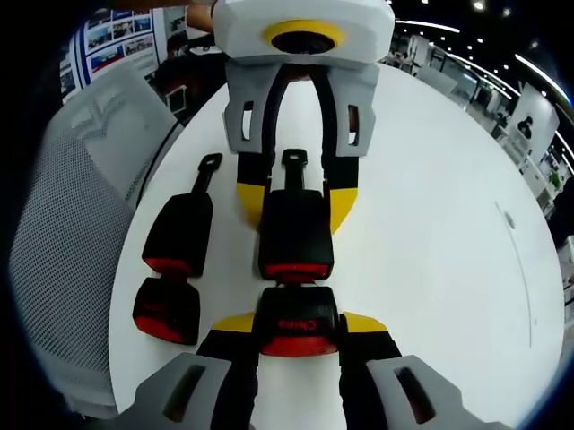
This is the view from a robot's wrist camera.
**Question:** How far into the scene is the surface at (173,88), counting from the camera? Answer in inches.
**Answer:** 43.7 in.

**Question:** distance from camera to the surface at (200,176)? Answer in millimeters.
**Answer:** About 200 mm from the camera.

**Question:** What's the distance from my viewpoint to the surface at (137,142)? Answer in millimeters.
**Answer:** Close to 204 mm.

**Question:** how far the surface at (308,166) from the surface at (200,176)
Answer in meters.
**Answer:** ~0.128 m

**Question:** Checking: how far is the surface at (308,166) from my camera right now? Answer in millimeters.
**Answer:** Depth: 220 mm.

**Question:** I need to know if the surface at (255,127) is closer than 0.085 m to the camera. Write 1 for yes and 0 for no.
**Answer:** 0

